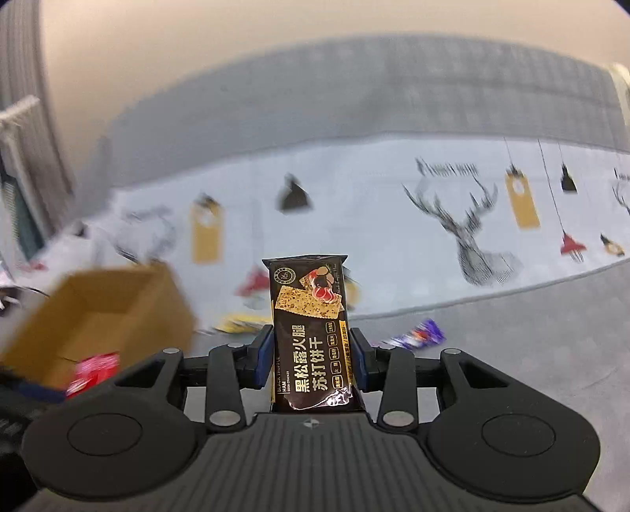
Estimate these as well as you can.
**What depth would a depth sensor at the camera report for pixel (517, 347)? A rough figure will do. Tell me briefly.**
Seen from the camera, pixel (517, 347) lies at a depth of 0.30m.

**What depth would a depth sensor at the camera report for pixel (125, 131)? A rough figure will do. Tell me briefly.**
Seen from the camera, pixel (125, 131) lies at a depth of 0.57m.

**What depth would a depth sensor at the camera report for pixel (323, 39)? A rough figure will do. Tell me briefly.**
Seen from the camera, pixel (323, 39) lies at a depth of 0.49m.

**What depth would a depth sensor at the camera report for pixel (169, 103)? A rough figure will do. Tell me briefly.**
Seen from the camera, pixel (169, 103) lies at a depth of 0.55m.

